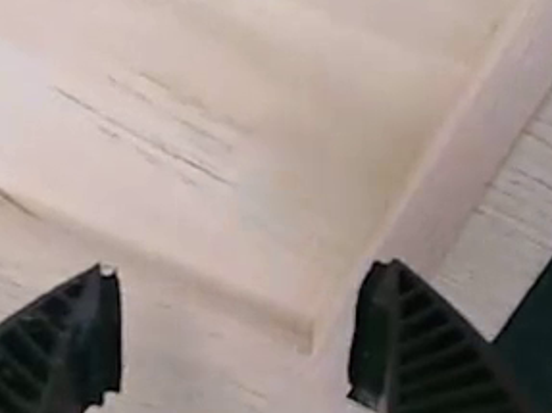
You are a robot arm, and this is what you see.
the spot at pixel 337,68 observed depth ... 5.8 in
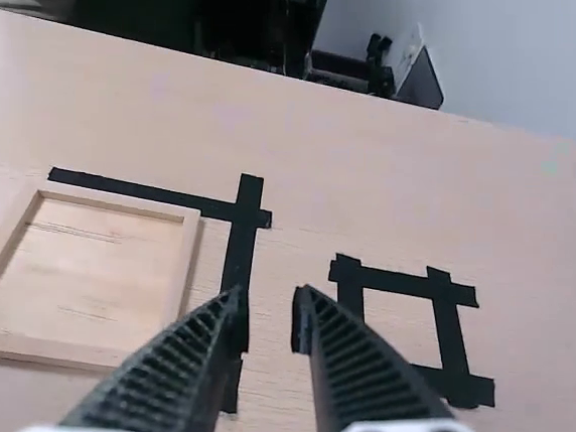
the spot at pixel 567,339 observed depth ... 12.4 in
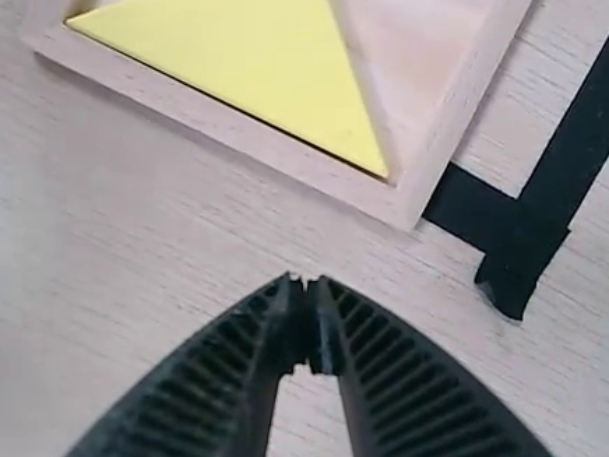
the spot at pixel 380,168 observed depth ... 7.2 in
